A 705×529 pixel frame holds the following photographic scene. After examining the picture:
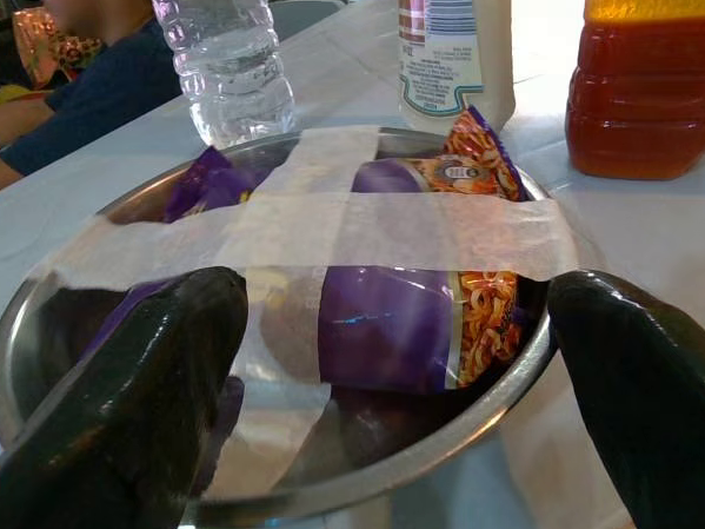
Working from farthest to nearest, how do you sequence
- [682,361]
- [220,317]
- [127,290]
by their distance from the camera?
[127,290], [220,317], [682,361]

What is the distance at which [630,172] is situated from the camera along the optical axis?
20.2 centimetres

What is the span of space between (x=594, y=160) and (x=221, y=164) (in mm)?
158

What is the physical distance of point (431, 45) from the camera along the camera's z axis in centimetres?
21.2

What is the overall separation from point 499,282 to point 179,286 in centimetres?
7.2

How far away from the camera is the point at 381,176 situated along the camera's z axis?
15.0cm

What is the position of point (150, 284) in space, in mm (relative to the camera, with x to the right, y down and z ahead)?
(-56, 6, 132)

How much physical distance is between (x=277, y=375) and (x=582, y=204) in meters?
0.148

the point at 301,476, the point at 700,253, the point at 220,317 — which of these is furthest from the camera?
the point at 700,253

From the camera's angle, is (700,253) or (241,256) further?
(700,253)

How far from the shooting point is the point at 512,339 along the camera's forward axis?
0.111m

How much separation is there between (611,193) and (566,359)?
0.137 m

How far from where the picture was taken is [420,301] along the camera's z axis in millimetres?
112

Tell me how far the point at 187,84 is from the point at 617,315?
248mm

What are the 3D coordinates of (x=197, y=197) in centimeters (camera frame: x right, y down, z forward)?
(-5.7, -2.5, 17.7)

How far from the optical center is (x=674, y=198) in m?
0.192

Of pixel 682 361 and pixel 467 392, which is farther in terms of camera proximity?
pixel 467 392

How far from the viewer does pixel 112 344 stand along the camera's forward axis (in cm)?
6.6

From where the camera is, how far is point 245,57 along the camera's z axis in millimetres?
249

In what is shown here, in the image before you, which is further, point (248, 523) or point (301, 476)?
point (301, 476)

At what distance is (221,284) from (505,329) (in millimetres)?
65

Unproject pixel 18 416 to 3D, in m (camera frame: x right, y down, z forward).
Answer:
(-0.078, 0.035, 0.113)

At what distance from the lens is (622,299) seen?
0.076 meters
